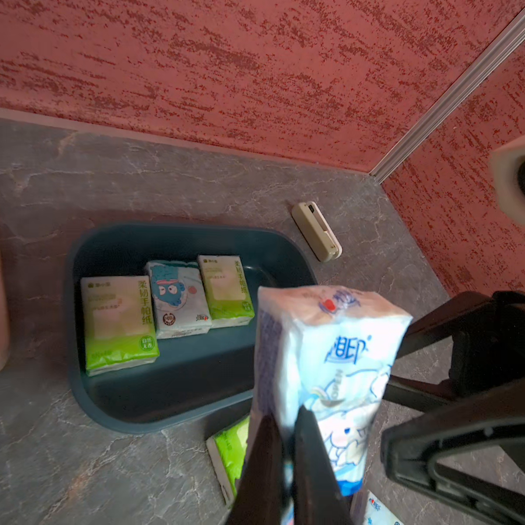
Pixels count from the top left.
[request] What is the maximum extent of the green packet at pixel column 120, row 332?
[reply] It comes to about 7.4 centimeters.
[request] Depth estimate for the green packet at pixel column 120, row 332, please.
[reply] The depth is 24.3 centimeters.
